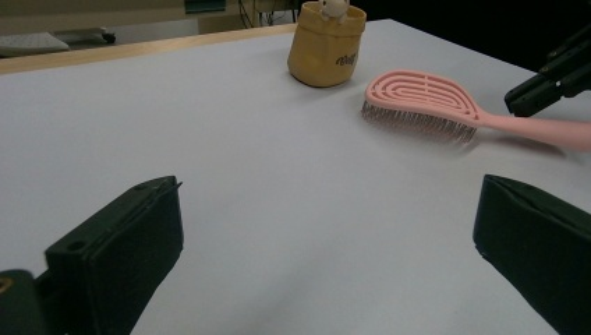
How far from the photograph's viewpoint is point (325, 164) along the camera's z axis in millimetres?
249

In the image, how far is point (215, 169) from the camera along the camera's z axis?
0.744 feet

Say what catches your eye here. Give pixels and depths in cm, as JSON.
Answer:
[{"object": "yellow cup", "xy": [325, 43], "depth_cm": 32.3}]

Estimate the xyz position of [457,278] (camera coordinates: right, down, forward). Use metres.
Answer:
(0.097, 0.067, 0.181)

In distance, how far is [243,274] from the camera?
0.165 metres

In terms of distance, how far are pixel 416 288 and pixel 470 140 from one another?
202mm

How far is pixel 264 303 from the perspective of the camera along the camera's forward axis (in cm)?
15.4

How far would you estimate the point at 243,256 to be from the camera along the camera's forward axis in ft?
0.570

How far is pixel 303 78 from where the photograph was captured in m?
0.351

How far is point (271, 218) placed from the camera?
198 millimetres

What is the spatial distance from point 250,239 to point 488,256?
129 mm

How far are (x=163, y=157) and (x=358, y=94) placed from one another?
231mm

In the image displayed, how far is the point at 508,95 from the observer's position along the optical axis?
0.325 meters

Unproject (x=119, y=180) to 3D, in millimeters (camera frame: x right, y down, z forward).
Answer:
(-121, 9, 205)

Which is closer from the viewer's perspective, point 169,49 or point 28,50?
point 169,49

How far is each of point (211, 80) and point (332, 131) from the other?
0.497ft

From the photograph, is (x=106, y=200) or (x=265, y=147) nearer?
(x=106, y=200)

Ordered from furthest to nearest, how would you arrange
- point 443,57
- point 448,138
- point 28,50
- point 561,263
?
point 28,50 > point 443,57 > point 448,138 > point 561,263
